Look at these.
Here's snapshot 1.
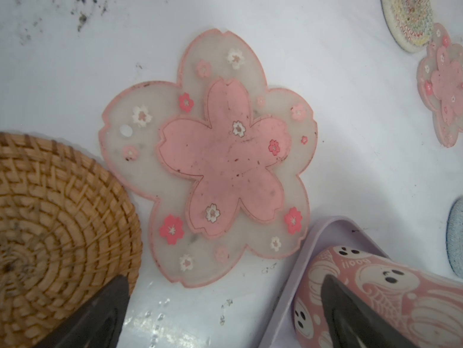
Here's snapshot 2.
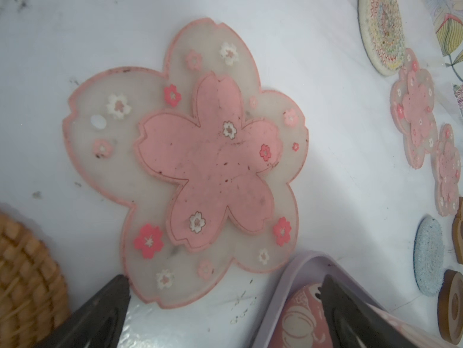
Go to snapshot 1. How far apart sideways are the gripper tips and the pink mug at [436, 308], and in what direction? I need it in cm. 10.0 cm to the right.
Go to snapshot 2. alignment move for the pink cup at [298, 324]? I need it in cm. 4.7 cm to the right, 4.7 cm down.
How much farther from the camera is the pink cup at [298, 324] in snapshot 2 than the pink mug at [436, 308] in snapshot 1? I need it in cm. 3.1 cm.
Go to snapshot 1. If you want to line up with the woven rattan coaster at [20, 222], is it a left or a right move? Left.
